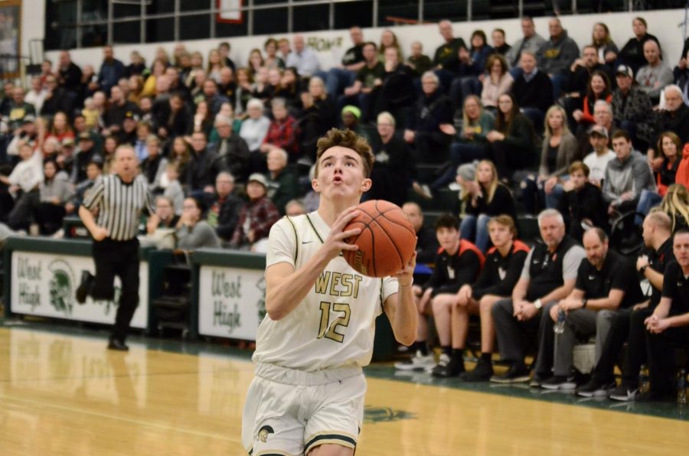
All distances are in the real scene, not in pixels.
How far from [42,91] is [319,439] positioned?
776 inches

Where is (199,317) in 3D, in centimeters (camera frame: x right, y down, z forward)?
(-171, 106, 1285)

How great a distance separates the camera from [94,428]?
7.62 meters

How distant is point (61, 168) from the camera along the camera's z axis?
18.3 metres

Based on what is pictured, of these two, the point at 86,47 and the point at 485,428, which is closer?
the point at 485,428

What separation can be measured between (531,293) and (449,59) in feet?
21.0

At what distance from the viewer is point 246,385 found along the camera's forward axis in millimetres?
9688

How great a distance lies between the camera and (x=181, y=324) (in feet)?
42.7

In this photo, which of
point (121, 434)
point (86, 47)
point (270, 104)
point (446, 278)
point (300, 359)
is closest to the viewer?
point (300, 359)

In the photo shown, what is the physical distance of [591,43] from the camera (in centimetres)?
1477

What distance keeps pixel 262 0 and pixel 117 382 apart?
12580 mm

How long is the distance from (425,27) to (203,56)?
5.42 meters

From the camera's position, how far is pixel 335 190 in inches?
169

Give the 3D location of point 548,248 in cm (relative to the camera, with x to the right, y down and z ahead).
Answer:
(193, 19, 1029)

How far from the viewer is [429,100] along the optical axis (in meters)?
15.0

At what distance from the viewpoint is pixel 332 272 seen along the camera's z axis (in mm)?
4316

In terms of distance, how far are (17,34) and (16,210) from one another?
10.1 metres

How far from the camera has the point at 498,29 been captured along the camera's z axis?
15.4 metres

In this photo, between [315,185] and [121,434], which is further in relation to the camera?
[121,434]

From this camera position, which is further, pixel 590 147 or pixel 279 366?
pixel 590 147

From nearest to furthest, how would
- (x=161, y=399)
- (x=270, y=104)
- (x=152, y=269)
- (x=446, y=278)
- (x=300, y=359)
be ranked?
(x=300, y=359) → (x=161, y=399) → (x=446, y=278) → (x=152, y=269) → (x=270, y=104)

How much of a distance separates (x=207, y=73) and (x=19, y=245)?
6.09 m

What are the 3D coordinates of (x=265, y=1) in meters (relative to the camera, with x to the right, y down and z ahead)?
(-1.52, -4.33, 20.81)
